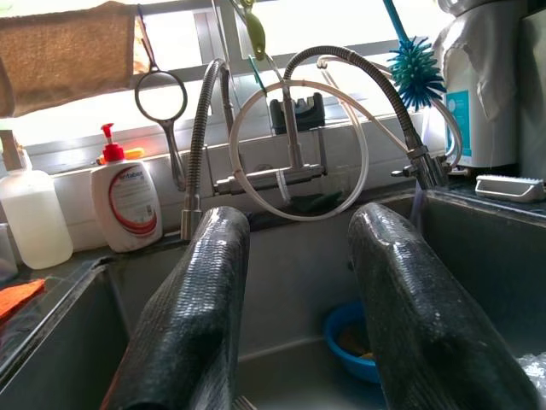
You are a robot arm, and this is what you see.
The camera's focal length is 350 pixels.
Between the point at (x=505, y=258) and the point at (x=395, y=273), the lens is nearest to the point at (x=395, y=273).
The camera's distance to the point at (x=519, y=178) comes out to 442 millimeters.
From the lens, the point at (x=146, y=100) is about 542 millimeters away.
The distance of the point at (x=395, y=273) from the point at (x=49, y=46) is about 612 millimeters.
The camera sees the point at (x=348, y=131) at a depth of 579 millimeters.
